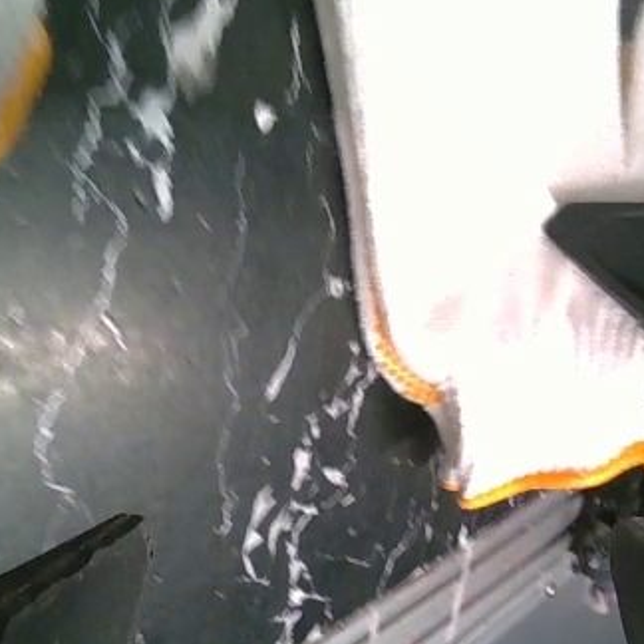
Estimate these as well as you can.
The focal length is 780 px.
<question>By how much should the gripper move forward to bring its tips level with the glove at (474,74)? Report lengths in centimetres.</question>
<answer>13.8</answer>
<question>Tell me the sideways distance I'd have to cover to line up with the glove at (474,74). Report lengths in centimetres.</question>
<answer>2.6 to the right</answer>
